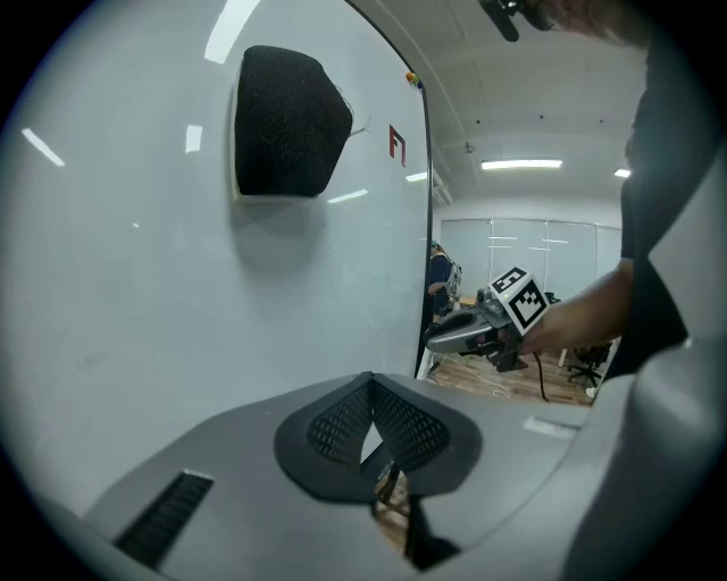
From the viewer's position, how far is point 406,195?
0.836ft

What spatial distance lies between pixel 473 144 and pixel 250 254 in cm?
343.9

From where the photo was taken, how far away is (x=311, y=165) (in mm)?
89

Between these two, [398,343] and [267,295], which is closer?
[267,295]

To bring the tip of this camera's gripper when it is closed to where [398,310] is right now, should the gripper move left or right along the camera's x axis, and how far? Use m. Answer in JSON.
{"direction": "right", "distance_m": 0.045}

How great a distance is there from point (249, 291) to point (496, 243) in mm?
3962

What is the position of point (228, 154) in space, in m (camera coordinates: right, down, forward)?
(-0.087, -0.086, 0.074)

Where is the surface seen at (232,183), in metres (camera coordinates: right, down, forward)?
(-0.082, -0.066, 0.080)

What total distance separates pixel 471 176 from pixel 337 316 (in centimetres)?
415.8

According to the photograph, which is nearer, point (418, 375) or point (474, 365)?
point (418, 375)

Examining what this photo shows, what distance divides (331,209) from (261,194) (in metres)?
0.074

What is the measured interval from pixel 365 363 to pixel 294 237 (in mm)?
177

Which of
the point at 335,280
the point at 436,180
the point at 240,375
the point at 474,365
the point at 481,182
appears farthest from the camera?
the point at 481,182

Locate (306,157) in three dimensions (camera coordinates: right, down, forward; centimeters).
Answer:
(-3.6, -7.9, 8.4)

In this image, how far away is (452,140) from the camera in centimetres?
202.5

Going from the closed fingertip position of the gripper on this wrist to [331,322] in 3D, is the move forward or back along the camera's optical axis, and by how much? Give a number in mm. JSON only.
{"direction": "forward", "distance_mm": 54}

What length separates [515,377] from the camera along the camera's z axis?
5.466ft

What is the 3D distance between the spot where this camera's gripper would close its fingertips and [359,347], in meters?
0.097

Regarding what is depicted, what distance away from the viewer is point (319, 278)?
0.484ft

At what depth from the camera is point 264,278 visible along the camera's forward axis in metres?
0.109

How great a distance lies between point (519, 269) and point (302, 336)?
310mm

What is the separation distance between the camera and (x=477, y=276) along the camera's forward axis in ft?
10.161

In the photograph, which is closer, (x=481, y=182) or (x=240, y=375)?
(x=240, y=375)

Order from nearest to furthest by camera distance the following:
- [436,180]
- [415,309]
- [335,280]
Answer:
1. [335,280]
2. [415,309]
3. [436,180]

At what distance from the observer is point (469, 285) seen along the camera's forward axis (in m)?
3.194

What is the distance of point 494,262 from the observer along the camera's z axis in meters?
2.908

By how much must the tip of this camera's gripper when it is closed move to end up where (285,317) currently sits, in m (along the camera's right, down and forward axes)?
(-0.070, -0.032, 0.016)
